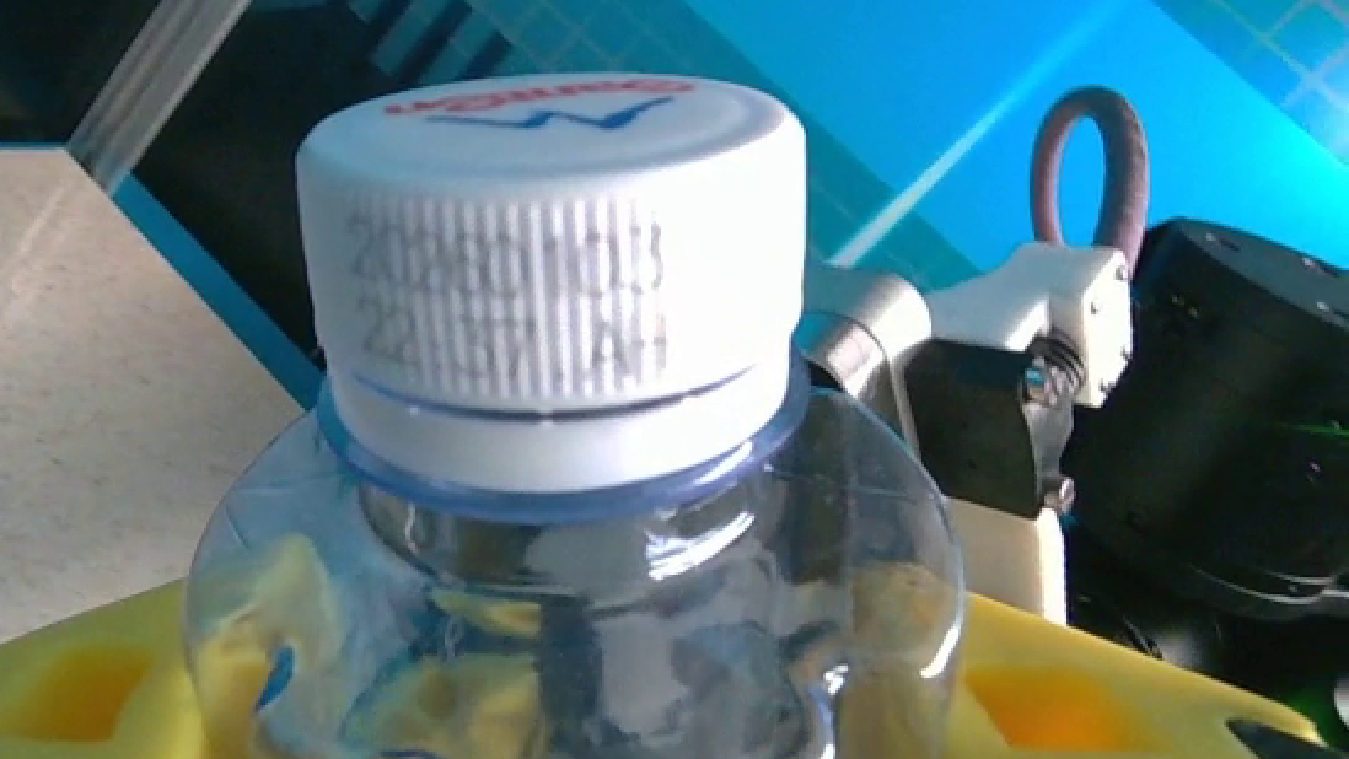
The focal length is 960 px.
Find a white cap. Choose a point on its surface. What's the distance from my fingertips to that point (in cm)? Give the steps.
Where the fingertips would meet: at (575, 610), depth: about 9.3 cm
White cap: at (549, 273), depth: about 6.7 cm
Forward = object depth - fingertip depth = 6.7 - 9.3 = -2.6 cm
Right of the fingertips: about -0.2 cm
Down from the fingertips: about -3.3 cm
Straight-line distance = sqrt(forward^2 + right^2 + down^2) = sqrt((-2.6)^2 + (-0.2)^2 + (-3.3)^2) = 4.2 cm
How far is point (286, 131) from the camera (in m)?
0.778
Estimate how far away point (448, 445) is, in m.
0.072
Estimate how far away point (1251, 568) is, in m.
0.176
